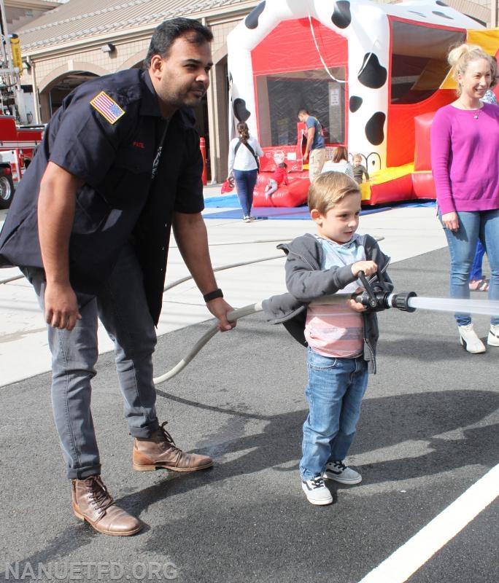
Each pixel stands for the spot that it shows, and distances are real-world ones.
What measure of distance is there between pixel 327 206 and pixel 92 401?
2.03m

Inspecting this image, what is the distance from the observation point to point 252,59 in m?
14.5

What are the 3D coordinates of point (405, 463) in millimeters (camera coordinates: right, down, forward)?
(701, 773, 2982)

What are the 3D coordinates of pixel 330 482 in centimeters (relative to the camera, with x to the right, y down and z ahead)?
(34, 81, 282)

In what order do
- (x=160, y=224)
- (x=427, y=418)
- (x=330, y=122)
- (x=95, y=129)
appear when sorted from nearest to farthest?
(x=95, y=129), (x=160, y=224), (x=427, y=418), (x=330, y=122)

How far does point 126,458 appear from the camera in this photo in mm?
3145

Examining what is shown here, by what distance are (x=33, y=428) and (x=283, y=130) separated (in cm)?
1289

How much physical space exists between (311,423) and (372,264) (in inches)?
30.1

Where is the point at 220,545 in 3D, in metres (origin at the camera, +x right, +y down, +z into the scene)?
(-0.10, 0.92, 2.40)

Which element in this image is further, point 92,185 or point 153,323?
point 153,323

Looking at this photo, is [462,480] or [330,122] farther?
[330,122]

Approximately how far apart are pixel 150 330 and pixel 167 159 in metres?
0.73

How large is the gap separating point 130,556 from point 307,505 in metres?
0.73

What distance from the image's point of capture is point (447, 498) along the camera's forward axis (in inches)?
105

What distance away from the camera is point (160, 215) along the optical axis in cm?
273

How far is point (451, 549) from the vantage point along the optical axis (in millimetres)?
2297

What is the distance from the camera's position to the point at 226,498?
2742mm

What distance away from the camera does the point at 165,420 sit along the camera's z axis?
3535 mm

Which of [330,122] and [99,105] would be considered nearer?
[99,105]

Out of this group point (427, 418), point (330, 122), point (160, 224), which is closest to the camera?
point (160, 224)

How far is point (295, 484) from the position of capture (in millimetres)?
2834

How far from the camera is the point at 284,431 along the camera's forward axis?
3.37 m

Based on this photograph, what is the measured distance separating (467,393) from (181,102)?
2.32 m
